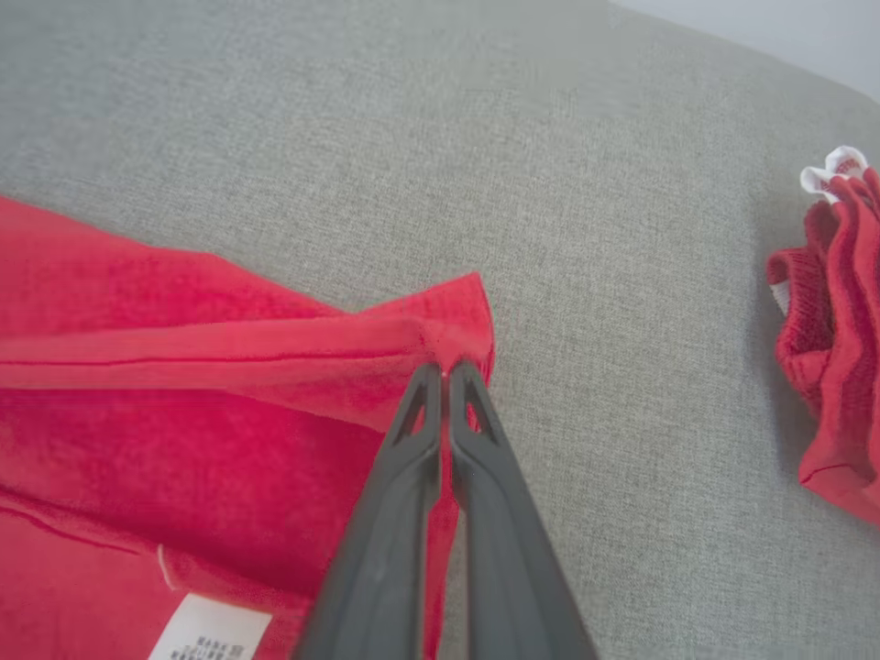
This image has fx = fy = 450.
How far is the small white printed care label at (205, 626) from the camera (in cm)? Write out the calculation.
True size ≈ 2.6 cm
Edge pixels: (166, 626), (267, 626)
Apparent size = 267 − 166 = 101 px
Depth = focal length × true size ÷ apparent size = 450 × 2.6 ÷ 101 = 11.6 cm
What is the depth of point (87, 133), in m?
0.18
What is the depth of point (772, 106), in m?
0.27
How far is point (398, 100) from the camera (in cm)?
20.9
